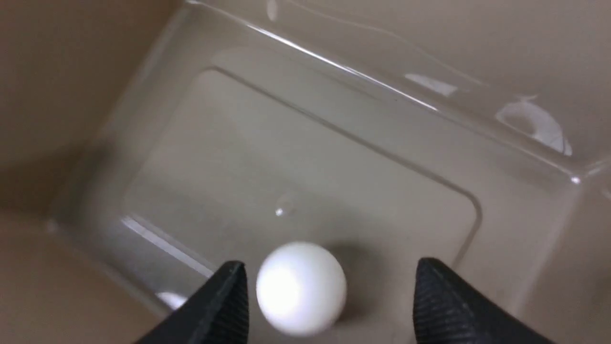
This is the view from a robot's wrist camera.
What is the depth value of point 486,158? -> About 20.3 centimeters.
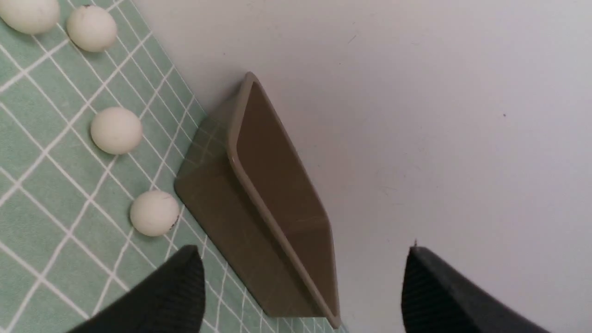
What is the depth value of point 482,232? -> About 75.8 centimeters.
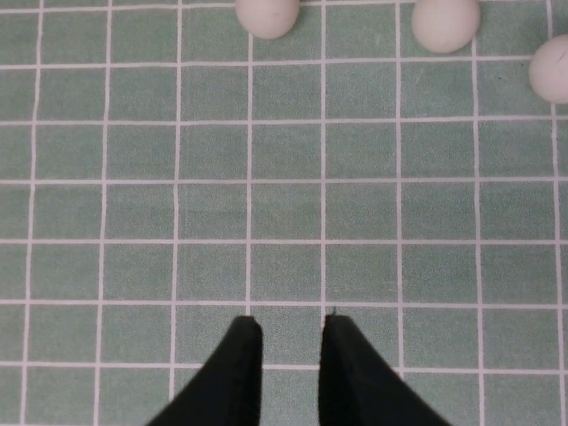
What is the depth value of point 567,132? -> About 34.4 centimeters.
